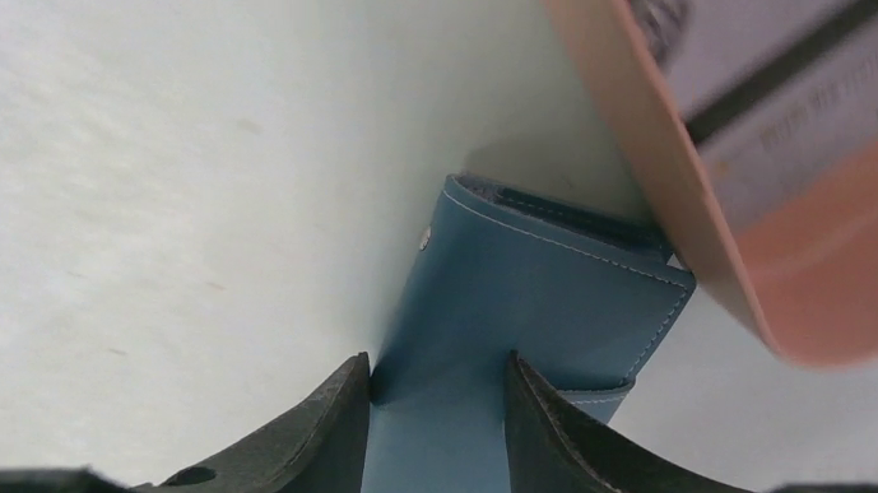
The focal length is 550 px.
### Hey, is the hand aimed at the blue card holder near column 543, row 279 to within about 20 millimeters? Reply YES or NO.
NO

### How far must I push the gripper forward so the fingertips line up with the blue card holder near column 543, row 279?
Around 7 millimeters to go.

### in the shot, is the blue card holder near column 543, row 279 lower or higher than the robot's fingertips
In the shot, the blue card holder near column 543, row 279 appears higher than the robot's fingertips.

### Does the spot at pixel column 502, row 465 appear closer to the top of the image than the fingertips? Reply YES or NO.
NO.

